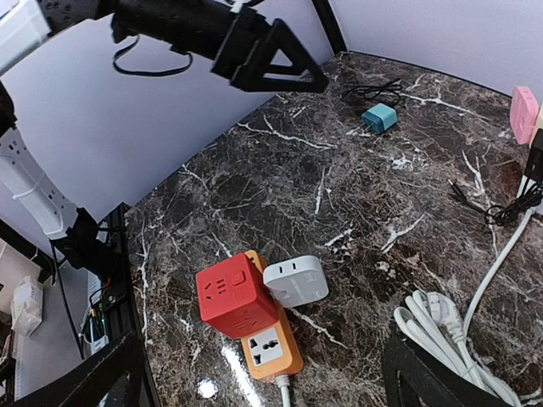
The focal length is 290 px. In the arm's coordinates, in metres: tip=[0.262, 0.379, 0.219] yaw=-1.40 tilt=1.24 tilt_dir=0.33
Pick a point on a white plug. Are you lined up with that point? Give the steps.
White plug: pixel (297, 283)
Going straight down, the gripper lands at: (356, 392)
Offset right in the picture ≈ -0.032 m
Offset up in the picture ≈ 0.102 m
Picture right, in the arm's axes = (cos(yaw), sin(yaw)) = (cos(-1.40), sin(-1.40)) = (0.170, -0.985)
Picture up, in the arm's axes = (-sin(yaw), cos(yaw)) = (0.985, 0.170)
Move = offset right * picture right + offset up * picture up = -0.032 * (0.170, -0.985) + 0.102 * (0.985, 0.170) = (0.095, 0.049) m
New position = tip + move = (0.262, 0.379) + (0.095, 0.049) = (0.357, 0.428) m
Distance to move = sqrt(0.095^2 + 0.049^2) = 0.107 m
Lined up (within 0.02 m)? 0.107 >= 0.02, so no
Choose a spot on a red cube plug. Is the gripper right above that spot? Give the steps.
Red cube plug: pixel (236, 303)
Going straight down, the gripper lands at: (356, 392)
Offset right in the picture ≈ -0.082 m
Offset up in the picture ≈ 0.081 m
Picture right, in the arm's axes = (cos(yaw), sin(yaw)) = (cos(-1.40), sin(-1.40)) = (0.170, -0.985)
Picture up, in the arm's axes = (-sin(yaw), cos(yaw)) = (0.985, 0.170)
Move = offset right * picture right + offset up * picture up = -0.082 * (0.170, -0.985) + 0.081 * (0.985, 0.170) = (0.066, 0.095) m
New position = tip + move = (0.262, 0.379) + (0.066, 0.095) = (0.328, 0.474) m
Distance to move = sqrt(0.066^2 + 0.095^2) = 0.116 m
Lined up (within 0.02 m)? 0.116 >= 0.02, so no
